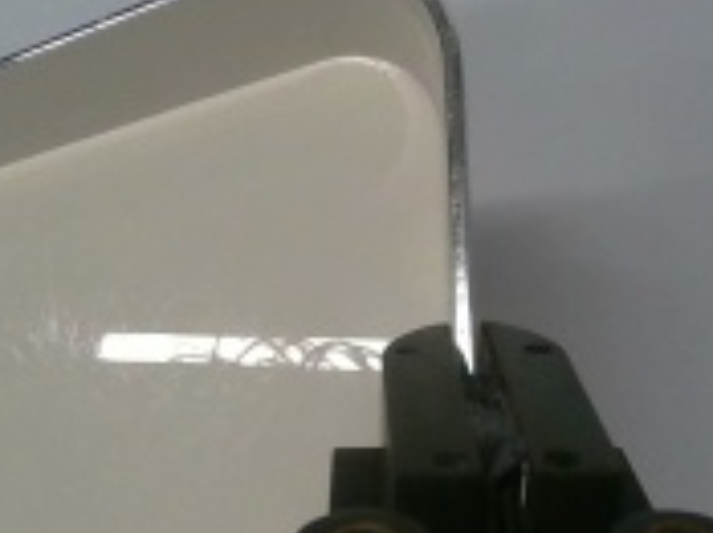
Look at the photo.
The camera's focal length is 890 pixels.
### Kindly provide the distance between point 702,38 and point 686,18. (Unit: inches) Digits only.
0.3

### Which is nearer to us in this shot, point 702,38 or point 674,421?
point 674,421

### Estimate depth: point 662,461. (Unit: inches) Digits only.
5.8

### If you stretched a string from point 662,461 straight to point 694,144, how long would it be, in inches? Digits only.
2.4

